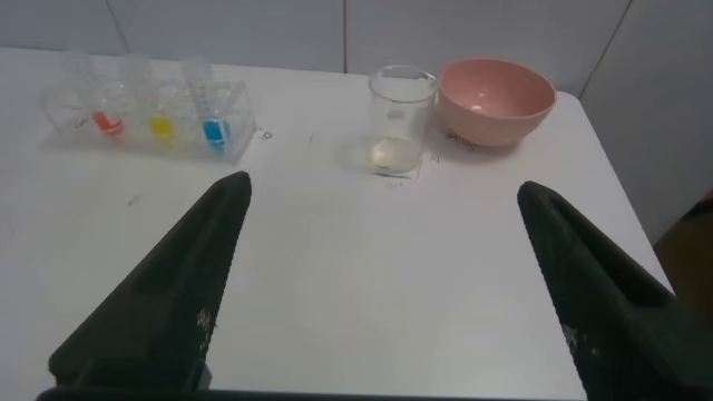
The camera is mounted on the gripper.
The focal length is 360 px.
What's the range from the camera to the pink bowl at 498,97 (cm)? Digits only. -> 52.3
In the actual world, the pink bowl at 498,97 is how far from point 248,295 (cm)? Digits only. -> 43.2
Which of the two, point 145,289 or point 654,115, is further from the camera? -> point 654,115
